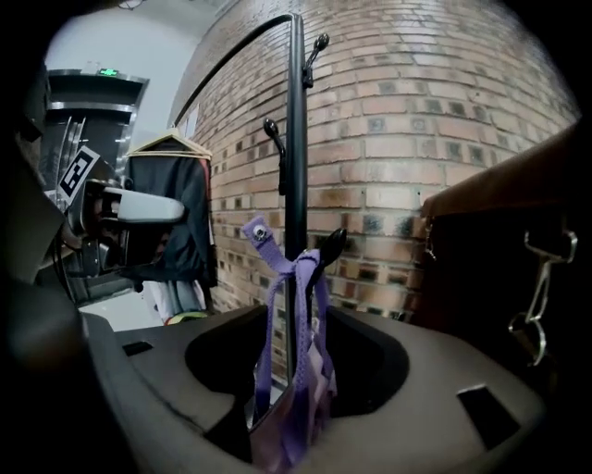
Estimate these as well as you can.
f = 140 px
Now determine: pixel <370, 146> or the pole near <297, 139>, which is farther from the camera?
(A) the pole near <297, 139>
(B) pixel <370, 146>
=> B
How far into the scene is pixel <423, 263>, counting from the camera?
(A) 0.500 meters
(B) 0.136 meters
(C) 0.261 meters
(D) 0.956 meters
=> C
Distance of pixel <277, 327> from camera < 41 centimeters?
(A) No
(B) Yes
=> A
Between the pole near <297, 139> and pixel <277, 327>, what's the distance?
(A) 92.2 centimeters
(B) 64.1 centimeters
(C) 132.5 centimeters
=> B
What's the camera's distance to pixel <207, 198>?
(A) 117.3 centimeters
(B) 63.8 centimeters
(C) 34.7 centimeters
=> B
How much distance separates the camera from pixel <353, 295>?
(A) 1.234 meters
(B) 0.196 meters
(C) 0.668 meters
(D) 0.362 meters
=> D
